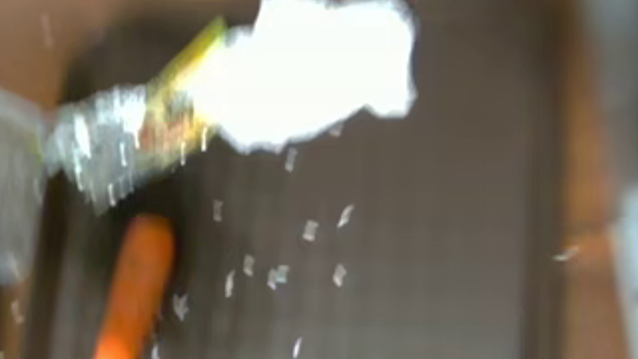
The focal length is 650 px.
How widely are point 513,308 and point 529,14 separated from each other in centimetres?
14.4

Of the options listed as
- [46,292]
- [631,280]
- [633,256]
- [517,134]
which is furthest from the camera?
[46,292]

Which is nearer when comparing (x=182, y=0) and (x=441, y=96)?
(x=441, y=96)

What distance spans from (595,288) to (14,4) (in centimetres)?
43.7

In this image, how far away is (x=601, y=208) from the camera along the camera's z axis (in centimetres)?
30.6

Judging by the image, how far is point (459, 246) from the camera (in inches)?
12.63

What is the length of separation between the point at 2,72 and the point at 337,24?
0.889ft

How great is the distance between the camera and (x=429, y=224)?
0.328 meters

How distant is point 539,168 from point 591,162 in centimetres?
2.2

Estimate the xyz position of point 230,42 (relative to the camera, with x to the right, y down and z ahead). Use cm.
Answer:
(-5.1, -7.8, 36.9)

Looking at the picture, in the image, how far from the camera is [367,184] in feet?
1.127

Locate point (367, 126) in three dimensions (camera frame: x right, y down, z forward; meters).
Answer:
(0.025, -0.028, 0.351)

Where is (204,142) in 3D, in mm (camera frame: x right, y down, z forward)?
(-69, -22, 382)

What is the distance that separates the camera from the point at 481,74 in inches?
13.24

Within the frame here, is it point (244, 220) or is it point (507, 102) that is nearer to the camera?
point (507, 102)

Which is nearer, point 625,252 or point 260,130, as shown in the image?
point 625,252

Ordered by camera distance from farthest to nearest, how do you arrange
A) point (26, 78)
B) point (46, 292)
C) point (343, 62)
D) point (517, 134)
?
point (26, 78) → point (46, 292) → point (343, 62) → point (517, 134)

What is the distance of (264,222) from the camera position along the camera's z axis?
360 millimetres

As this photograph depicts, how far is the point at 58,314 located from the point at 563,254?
0.294 meters

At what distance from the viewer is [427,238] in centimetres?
32.7

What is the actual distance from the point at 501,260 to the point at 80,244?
0.829 ft

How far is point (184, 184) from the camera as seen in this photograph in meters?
0.383

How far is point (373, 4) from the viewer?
14.15 inches
